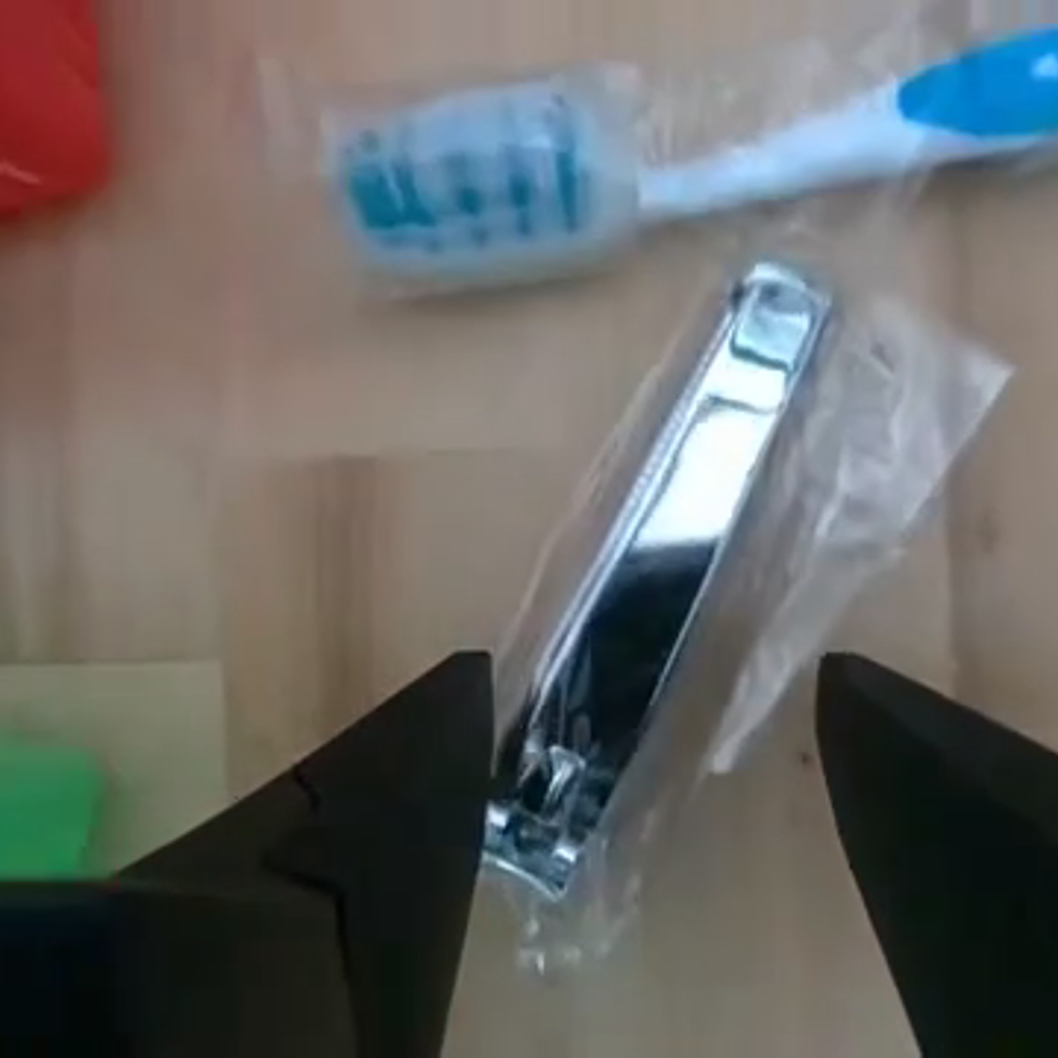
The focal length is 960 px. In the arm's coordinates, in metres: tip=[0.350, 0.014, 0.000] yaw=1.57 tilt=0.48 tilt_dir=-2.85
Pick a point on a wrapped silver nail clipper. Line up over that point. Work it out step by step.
Wrapped silver nail clipper: at (653, 574)
Going straight down, the gripper lands at: (664, 702)
Error right in the picture: about -0.001 m
Error up in the picture: about 0.015 m
Picture right, in the arm's axes = (cos(yaw), sin(yaw)) = (cos(1.57), sin(1.57)) = (0.001, 1.000)
Picture up, in the arm's axes = (-sin(yaw), cos(yaw)) = (-1.000, 0.001)
Move = error right * picture right + error up * picture up = -0.001 * (0.001, 1.000) + 0.015 * (-1.000, 0.001) = (-0.015, -0.001) m
New position = tip + move = (0.350, 0.014) + (-0.015, -0.001) = (0.335, 0.013) m
Distance to move = sqrt((-0.015)^2 + (-0.001)^2) = 0.015 m
Lined up already (within 0.02 m)? 0.015 < 0.02, so yes
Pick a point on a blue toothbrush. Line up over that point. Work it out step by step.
Blue toothbrush: at (862, 133)
Going straight down, the gripper lands at: (664, 702)
Error right in the picture: about 0.025 m
Error up in the picture: about 0.067 m
Picture right, in the arm's axes = (cos(yaw), sin(yaw)) = (cos(1.57), sin(1.57)) = (0.001, 1.000)
Picture up, in the arm's axes = (-sin(yaw), cos(yaw)) = (-1.000, 0.001)
Move = error right * picture right + error up * picture up = 0.025 * (0.001, 1.000) + 0.067 * (-1.000, 0.001) = (-0.067, 0.025) m
New position = tip + move = (0.350, 0.014) + (-0.067, 0.025) = (0.283, 0.039) m
Distance to move = sqrt((-0.067)^2 + 0.025^2) = 0.072 m
Lined up already (within 0.02 m)? 0.072 >= 0.02, so no
